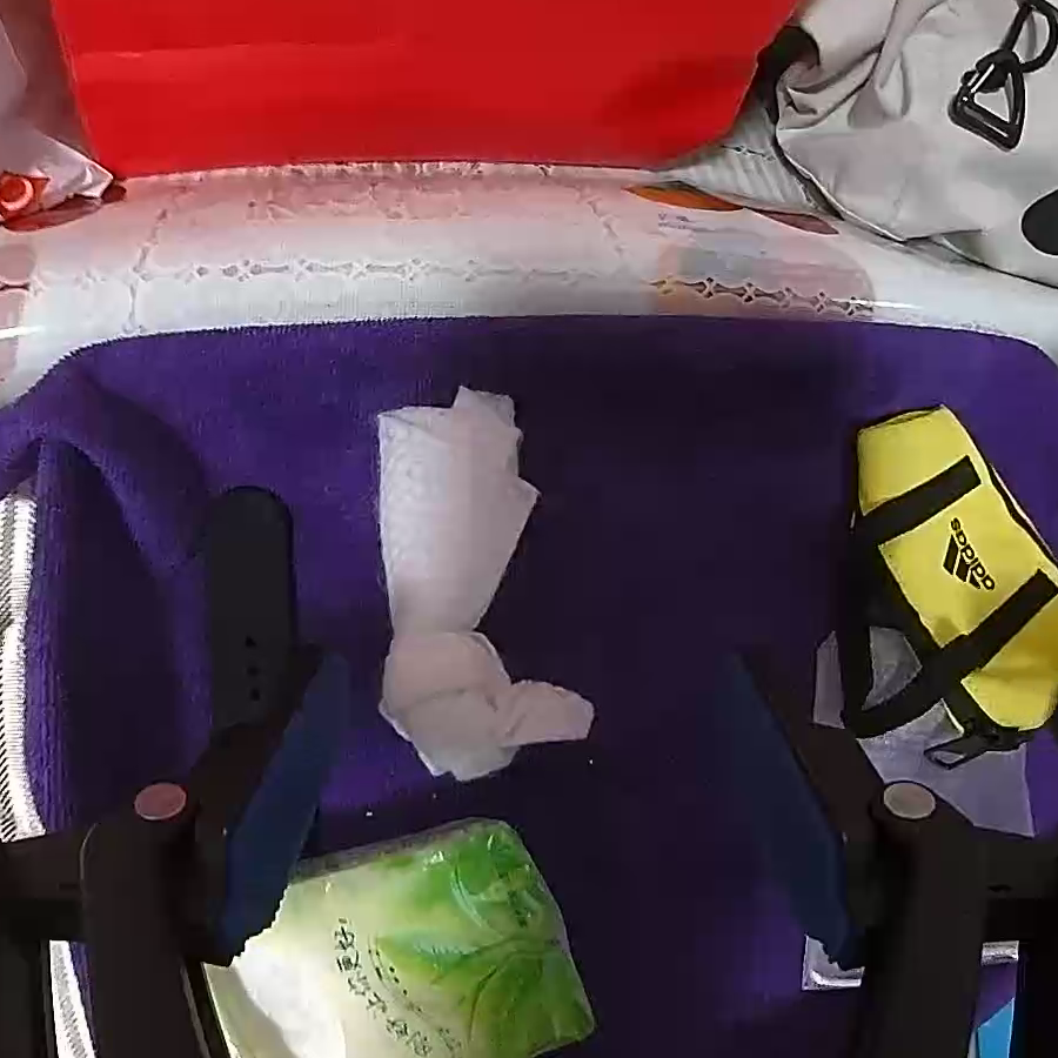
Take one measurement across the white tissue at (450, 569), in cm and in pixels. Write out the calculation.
Real size ~ 8.3 cm
Opposite edges: (409, 409), (502, 767)
Apparent size = sqrt((502 - 409)**2 + (767 - 409)**2) = 370 px
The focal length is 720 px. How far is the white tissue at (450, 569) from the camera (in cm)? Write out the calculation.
Distance from the camera = focal length * real size / apparent size = 720 * 8.3 / 370 = 16.2 cm
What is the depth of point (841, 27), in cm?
20.8
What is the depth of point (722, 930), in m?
0.154
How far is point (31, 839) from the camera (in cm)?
6.6
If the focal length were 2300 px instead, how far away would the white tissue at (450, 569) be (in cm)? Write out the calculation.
Distance from the camera = focal length * real size / apparent size = 2300 * 8.3 / 370 = 51.6 cm
